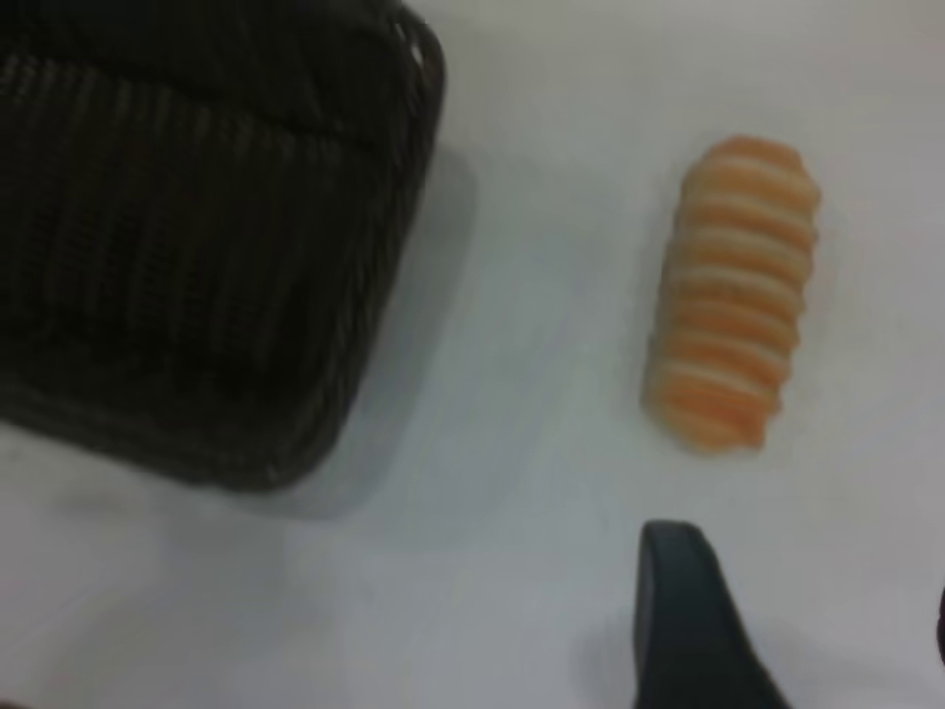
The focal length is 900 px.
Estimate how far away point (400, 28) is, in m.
0.362
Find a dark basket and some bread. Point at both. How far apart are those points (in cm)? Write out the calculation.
Dark basket: pixel (214, 161), depth: about 47.0 cm
Bread: pixel (740, 254), depth: about 39.7 cm
Offset across the image: about 25.8 cm
Depth offset = 47.0 - 39.7 = 7.3 cm
Total distance = sqrt(offset across the image^2 + depth offset^2) = sqrt(25.8^2 + 7.3^2) = 26.8 cm
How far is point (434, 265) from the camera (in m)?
0.454
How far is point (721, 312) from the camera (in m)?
0.390
